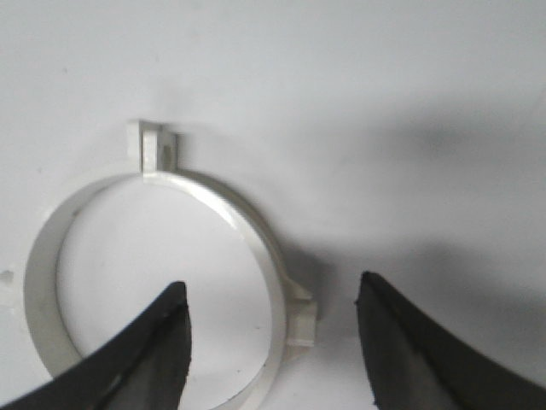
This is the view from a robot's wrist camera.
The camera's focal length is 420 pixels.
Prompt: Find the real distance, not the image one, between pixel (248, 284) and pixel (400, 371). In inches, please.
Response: Roughly 4.2 in in a straight line.

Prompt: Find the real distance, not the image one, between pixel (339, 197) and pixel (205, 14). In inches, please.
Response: Roughly 3.7 in in a straight line.

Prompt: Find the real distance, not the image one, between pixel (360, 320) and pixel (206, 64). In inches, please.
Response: Roughly 4.8 in in a straight line.

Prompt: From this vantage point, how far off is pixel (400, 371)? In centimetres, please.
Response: The camera is 8.4 cm from pixel (400, 371).

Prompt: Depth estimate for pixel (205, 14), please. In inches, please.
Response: I'd say 6.9 in.

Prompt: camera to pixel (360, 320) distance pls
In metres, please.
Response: Around 0.113 m.

